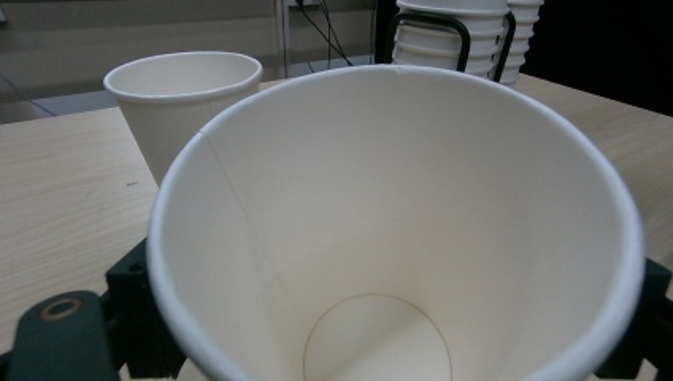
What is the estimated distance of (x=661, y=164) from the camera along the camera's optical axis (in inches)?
13.36

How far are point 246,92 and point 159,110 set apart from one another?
0.045 metres

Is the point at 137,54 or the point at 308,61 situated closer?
the point at 137,54

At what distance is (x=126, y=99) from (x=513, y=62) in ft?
1.121

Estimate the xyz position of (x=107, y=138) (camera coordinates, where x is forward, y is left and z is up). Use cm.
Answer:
(36.3, 24.4, 5.5)

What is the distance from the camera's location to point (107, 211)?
0.263m

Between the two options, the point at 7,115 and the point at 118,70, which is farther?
the point at 7,115

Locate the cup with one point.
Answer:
(397,238)

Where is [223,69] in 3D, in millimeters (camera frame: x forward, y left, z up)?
(234, 77, 83)

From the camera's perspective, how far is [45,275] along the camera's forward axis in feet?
0.695

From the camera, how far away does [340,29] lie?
1791mm

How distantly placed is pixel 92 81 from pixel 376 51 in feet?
4.041

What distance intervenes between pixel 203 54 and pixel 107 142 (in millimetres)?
195

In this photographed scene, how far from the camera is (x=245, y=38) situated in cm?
160.6

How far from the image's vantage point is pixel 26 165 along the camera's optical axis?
31.3cm

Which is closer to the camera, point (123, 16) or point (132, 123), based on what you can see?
point (132, 123)

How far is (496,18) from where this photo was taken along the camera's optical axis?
10.27 inches

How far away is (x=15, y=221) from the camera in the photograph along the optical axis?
0.251 m
